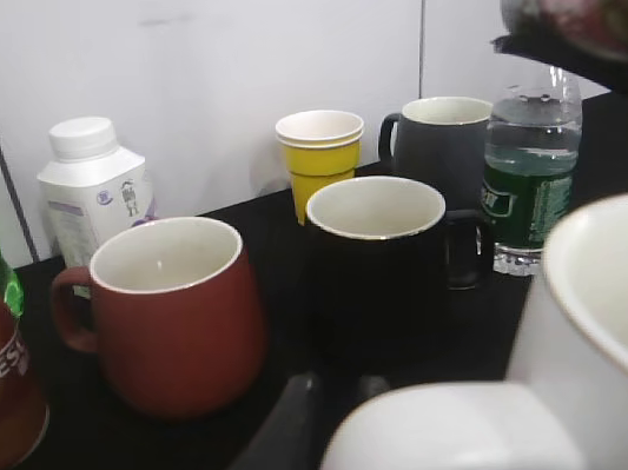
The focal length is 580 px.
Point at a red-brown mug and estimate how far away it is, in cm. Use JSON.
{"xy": [171, 312], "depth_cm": 27.1}
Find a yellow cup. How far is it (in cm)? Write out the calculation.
Pixel: (319, 153)
Endpoints: (288, 171), (359, 154)
Size in the image = √((359 - 288)² + (171 - 154)²) = 73 px
Actual size ≈ 6.0 cm
Depth = focal length × actual size / size in the image = 580 × 6.0 / 73 = 47.7 cm
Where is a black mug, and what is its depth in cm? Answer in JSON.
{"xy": [377, 259], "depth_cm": 30.4}
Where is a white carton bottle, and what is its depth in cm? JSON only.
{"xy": [94, 184], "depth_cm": 35.9}
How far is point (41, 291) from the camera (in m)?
0.415
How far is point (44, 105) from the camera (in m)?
0.420
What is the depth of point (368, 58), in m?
0.562
